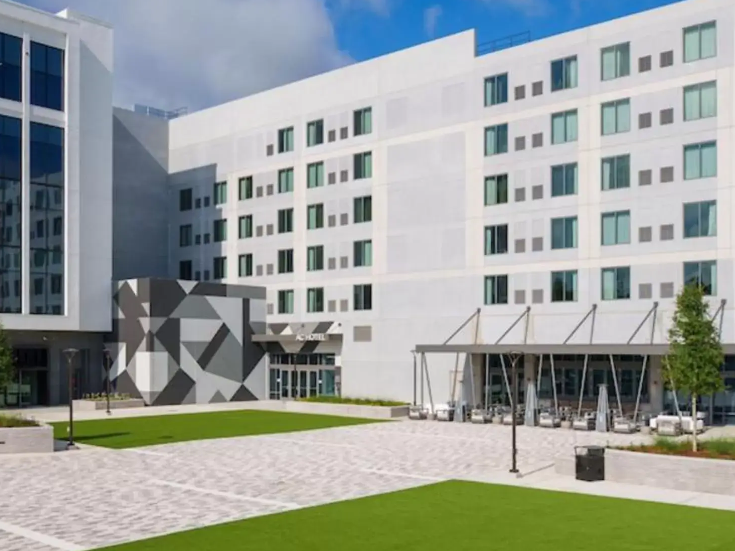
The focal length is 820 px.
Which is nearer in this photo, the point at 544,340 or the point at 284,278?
the point at 544,340

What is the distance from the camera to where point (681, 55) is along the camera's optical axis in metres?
43.6

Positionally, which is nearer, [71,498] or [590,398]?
[71,498]

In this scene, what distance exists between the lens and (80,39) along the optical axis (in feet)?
166

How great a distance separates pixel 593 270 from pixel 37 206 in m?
31.8

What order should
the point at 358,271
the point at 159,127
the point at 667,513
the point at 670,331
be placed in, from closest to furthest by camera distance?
the point at 667,513 < the point at 670,331 < the point at 358,271 < the point at 159,127

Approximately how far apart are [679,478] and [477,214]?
95.6 feet

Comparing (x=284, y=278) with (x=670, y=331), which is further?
(x=284, y=278)

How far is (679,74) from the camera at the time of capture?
143 ft

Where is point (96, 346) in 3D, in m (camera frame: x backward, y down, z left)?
(-52.65, 4.67, 17.98)

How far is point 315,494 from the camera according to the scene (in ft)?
67.5

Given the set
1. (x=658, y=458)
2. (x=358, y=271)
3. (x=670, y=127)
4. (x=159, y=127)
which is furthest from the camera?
(x=159, y=127)

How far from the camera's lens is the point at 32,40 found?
48204 mm

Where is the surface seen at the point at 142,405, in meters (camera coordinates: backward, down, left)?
(-49.89, 8.16, 14.15)

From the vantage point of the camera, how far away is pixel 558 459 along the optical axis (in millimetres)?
25610

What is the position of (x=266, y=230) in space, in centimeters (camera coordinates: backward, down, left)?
(-6075, -329, 757)

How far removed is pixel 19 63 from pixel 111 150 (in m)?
9.58

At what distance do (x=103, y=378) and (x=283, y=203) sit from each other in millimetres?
18007

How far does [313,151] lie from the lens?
58.3m

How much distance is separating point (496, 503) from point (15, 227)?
36.3 m

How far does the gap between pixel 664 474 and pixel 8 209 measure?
38.2m

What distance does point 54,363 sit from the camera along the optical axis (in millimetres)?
49612

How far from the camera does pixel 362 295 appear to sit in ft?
179
